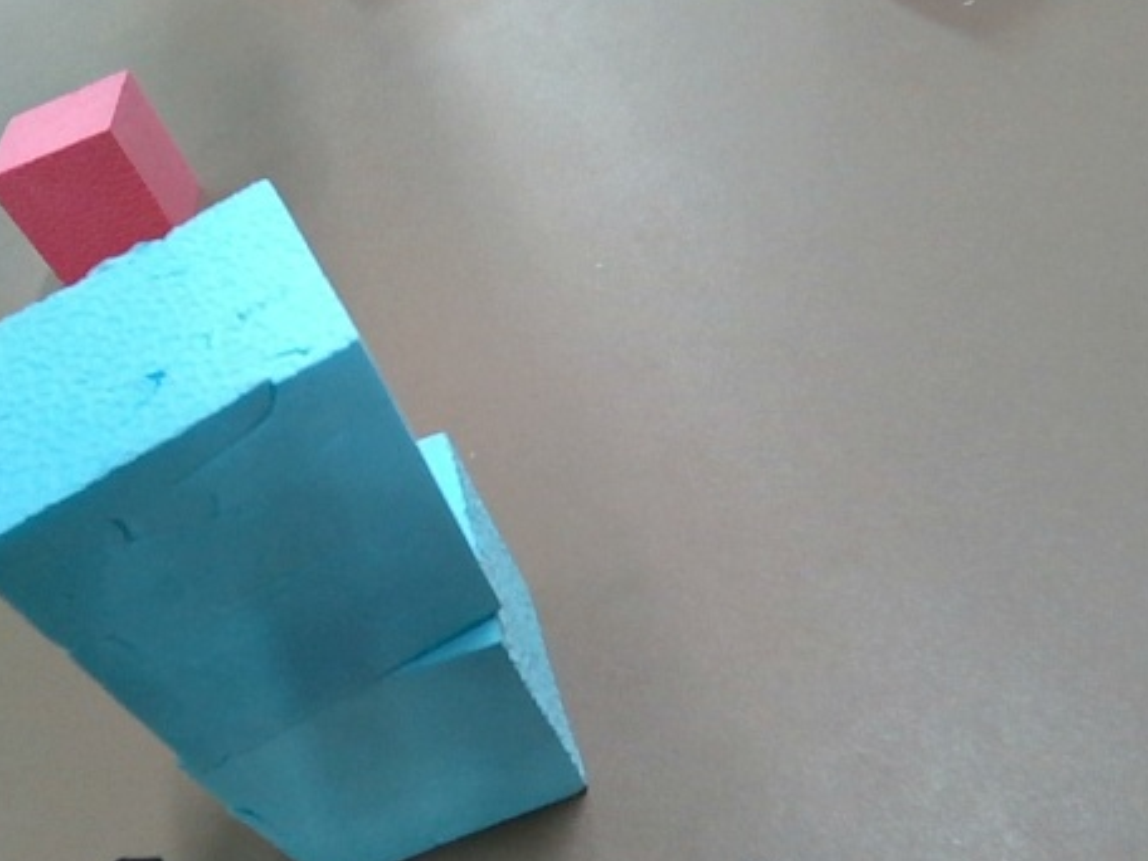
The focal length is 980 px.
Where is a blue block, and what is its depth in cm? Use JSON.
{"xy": [197, 492], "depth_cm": 13.3}
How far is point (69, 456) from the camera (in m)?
0.131
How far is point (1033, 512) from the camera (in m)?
0.222
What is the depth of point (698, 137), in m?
0.364
